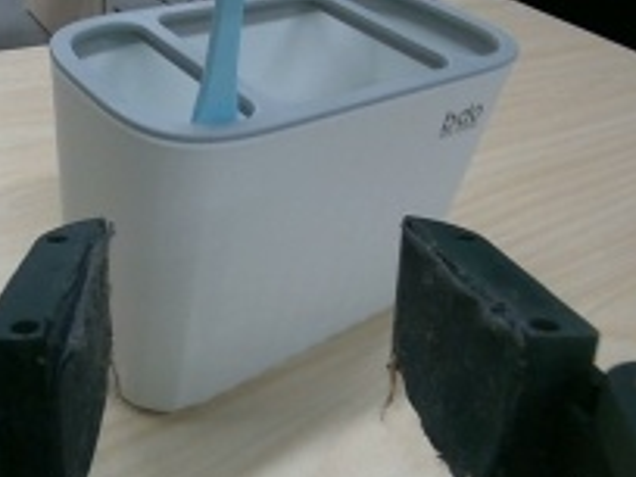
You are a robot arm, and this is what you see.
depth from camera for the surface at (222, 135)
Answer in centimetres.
It's roughly 15.7 cm from the lens.
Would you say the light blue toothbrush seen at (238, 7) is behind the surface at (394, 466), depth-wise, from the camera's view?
Nope.
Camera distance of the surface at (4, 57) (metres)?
The depth is 0.405 m.
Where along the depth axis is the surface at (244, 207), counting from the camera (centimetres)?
Estimated at 17.8 cm.
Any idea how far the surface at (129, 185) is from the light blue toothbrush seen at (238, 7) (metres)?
Roughly 0.053 m in a straight line.
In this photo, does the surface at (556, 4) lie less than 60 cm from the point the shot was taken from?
Nope.
